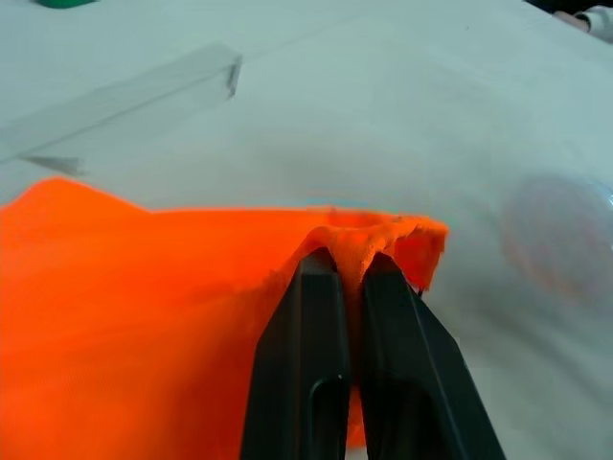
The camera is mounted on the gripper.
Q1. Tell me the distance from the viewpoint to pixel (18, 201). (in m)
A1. The depth is 0.174 metres.

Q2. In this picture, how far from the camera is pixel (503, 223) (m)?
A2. Looks like 0.246 metres.

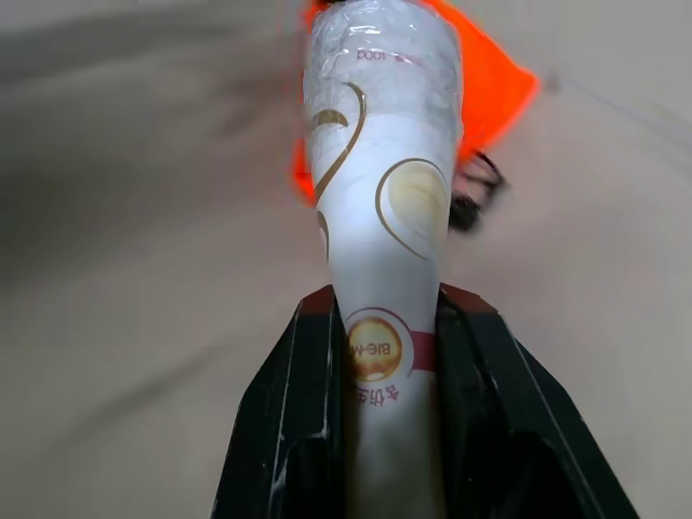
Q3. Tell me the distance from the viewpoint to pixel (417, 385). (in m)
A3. The depth is 0.070 metres.

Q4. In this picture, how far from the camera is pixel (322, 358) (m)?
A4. Looks like 0.066 metres.

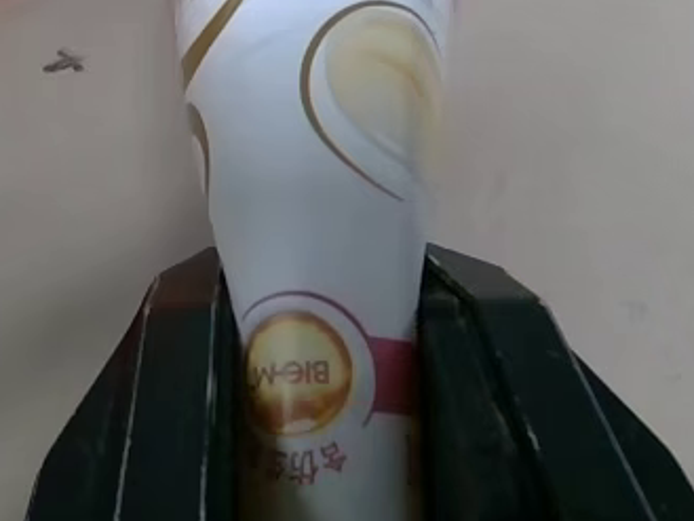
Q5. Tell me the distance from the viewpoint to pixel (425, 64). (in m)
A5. The depth is 0.090 metres.

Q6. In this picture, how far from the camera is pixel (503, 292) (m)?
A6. Looks like 0.078 metres.

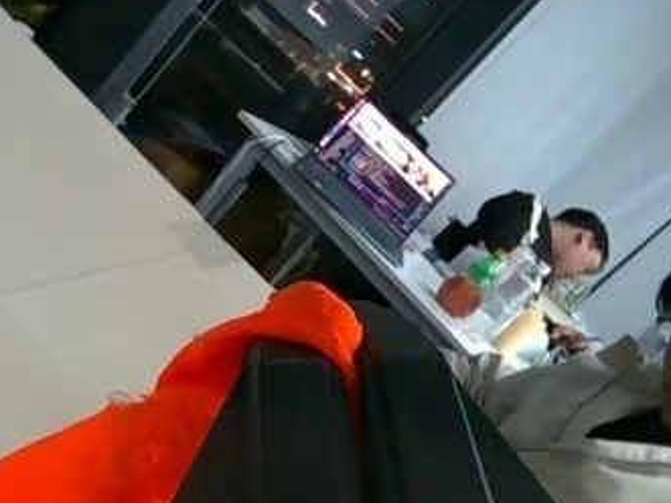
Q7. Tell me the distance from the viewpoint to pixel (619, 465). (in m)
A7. The depth is 0.868 metres.

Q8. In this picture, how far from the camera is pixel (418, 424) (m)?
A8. Looks like 0.071 metres.

